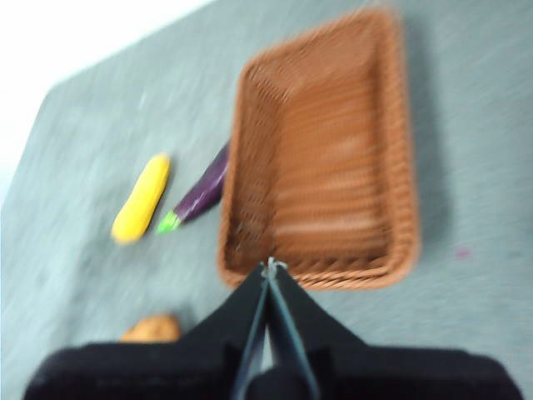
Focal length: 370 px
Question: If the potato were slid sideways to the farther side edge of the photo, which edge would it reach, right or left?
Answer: right

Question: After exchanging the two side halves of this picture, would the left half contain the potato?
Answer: no

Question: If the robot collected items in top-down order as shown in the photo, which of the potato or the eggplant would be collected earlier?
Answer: the eggplant

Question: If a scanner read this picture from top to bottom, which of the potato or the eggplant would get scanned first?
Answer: the eggplant

